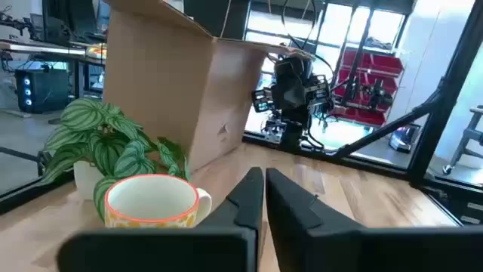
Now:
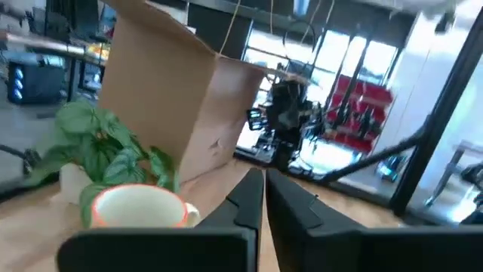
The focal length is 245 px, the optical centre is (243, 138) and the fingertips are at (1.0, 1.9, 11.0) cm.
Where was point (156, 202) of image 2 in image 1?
[167, 191]
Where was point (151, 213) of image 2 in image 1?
[162, 202]
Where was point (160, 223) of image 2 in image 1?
[171, 211]
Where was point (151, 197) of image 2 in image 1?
[161, 187]
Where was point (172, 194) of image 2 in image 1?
[183, 182]
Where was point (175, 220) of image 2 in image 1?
[187, 207]
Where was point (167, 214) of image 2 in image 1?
[179, 202]
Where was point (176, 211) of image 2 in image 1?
[187, 198]
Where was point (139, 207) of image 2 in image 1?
[150, 197]
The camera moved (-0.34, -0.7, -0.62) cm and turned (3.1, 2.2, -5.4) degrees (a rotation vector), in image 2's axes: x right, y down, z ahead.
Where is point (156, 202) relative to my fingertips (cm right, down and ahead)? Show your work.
Match in image 1: (167, 191)
Lens distortion: small
With the camera's turn undone = (167, 191) rotated by (-3.1, -2.2, 5.4) degrees = (150, 198)
Shift in x = 150 - 156 = -6 px, too small to triangulate
Estimated depth ≈ 27.2 cm
Right of the camera = (x - centre x) * depth / focal length = (156 - 243) * 27.2 / 245 = -9.7 cm
Down from the camera = (y - centre y) * depth / focal length = (202 - 138) * 27.2 / 245 = 7.1 cm
From the fingertips = (right, down, depth) - fingertips = (-9.7, 7.1, 27.2) - (1.0, 1.9, 11.0) = (-10.7, 5.2, 16.2) cm
Between the fingers? no
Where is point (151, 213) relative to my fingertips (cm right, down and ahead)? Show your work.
Match in image 1: (162, 202)
Lens distortion: small
With the camera's turn undone = (162, 202) rotated by (-3.1, -2.2, 5.4) degrees = (144, 209)
Shift in x = 144 - 151 = -7 px, too small to triangulate
Estimated depth ≈ 26.8 cm
Right of the camera = (x - centre x) * depth / focal length = (151 - 243) * 26.8 / 245 = -10.1 cm
Down from the camera = (y - centre y) * depth / focal length = (213 - 138) * 26.8 / 245 = 8.2 cm
From the fingertips = (right, down, depth) - fingertips = (-10.1, 8.2, 26.8) - (1.0, 1.9, 11.0) = (-11.1, 6.3, 15.8) cm
Between the fingers? no
